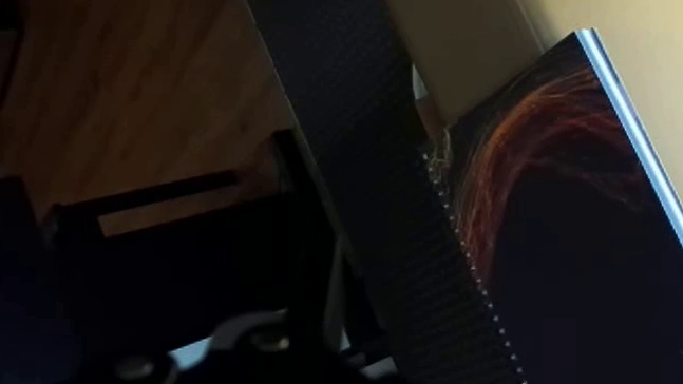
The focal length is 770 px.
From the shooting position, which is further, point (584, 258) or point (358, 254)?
point (358, 254)

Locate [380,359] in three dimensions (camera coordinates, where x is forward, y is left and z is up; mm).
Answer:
(1776, -92, -384)

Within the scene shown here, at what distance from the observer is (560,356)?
1.429ft

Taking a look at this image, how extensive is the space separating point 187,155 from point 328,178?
2.385 ft

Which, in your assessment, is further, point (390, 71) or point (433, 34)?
point (390, 71)

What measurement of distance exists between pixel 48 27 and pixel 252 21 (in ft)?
5.020

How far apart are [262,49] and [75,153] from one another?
153.3cm

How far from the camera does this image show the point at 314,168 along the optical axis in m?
1.869

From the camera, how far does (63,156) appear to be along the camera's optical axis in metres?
3.302

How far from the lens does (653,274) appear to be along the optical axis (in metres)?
0.370

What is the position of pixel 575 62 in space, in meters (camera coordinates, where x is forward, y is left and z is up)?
(0.377, -0.117, 0.064)

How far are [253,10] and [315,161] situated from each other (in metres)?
0.404

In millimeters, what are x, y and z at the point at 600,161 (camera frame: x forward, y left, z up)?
(380, -130, 15)

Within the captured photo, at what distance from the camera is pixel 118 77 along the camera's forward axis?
8.739 ft

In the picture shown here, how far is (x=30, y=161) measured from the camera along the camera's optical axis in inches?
145.43

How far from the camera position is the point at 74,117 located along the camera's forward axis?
10.190 ft

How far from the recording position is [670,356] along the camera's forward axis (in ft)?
1.226

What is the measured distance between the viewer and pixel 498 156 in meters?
0.437

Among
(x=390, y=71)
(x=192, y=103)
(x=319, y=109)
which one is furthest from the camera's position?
(x=192, y=103)

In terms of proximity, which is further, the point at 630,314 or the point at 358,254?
the point at 358,254

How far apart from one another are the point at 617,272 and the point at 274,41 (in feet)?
5.082

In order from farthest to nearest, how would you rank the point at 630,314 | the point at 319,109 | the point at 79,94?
the point at 79,94 → the point at 319,109 → the point at 630,314

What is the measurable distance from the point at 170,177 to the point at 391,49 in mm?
1205
